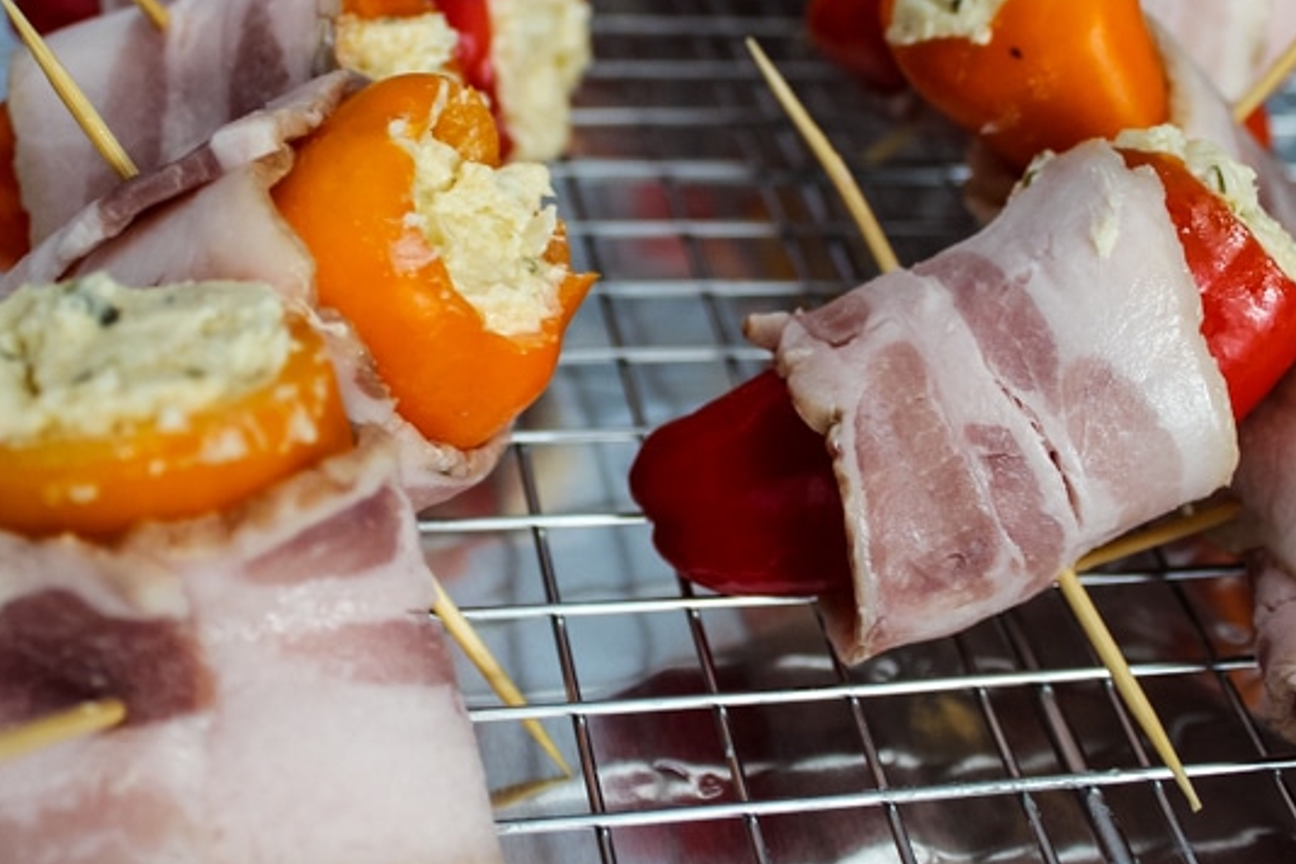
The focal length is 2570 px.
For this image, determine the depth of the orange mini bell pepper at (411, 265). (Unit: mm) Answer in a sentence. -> The orange mini bell pepper at (411, 265) is at a depth of 184 mm.
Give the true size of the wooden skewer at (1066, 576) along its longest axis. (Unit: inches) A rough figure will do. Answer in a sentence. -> The span of the wooden skewer at (1066, 576) along its longest direction is 3 in.
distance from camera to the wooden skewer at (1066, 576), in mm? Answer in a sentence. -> The wooden skewer at (1066, 576) lies at roughly 202 mm from the camera.
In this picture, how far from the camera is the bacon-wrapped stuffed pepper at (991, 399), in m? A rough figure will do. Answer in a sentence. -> Seen from the camera, the bacon-wrapped stuffed pepper at (991, 399) lies at a depth of 0.19 m.
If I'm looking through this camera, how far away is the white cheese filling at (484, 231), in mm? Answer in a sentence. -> The depth of the white cheese filling at (484, 231) is 189 mm.
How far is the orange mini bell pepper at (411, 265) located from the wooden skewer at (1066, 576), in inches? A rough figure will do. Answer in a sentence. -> In the real scene, the orange mini bell pepper at (411, 265) and the wooden skewer at (1066, 576) are separated by 2 in, point to point.
